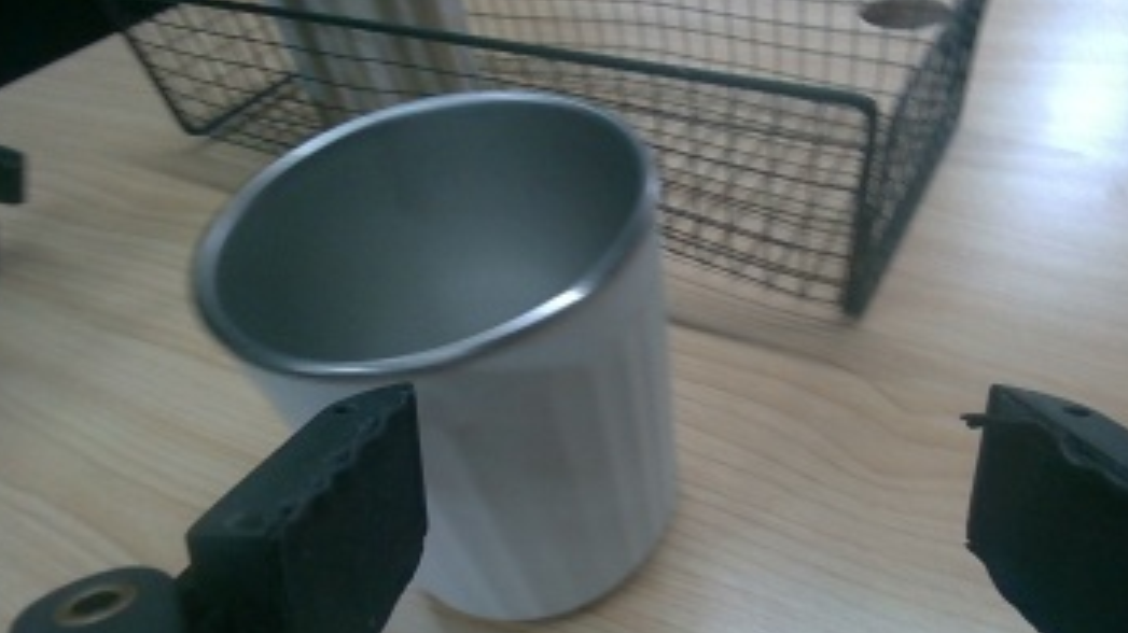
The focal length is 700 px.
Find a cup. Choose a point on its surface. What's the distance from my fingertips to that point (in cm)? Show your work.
Where the fingertips would meet: at (690, 434), depth ≈ 11.2 cm
Cup: at (428, 256), depth ≈ 17.4 cm
Ahead = object depth - fingertip depth = 17.4 - 11.2 = 6.2 cm
Right of the fingertips ≈ -6.0 cm
Down from the fingertips ≈ -4.0 cm
Straight-line distance = √(ahead² + right² + down²) = √(6.2² + (-6.0)² + (-4.0)²) = 9.5 cm
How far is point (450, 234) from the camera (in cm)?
17.3
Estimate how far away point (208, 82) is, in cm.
44.5
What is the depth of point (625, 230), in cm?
11.6
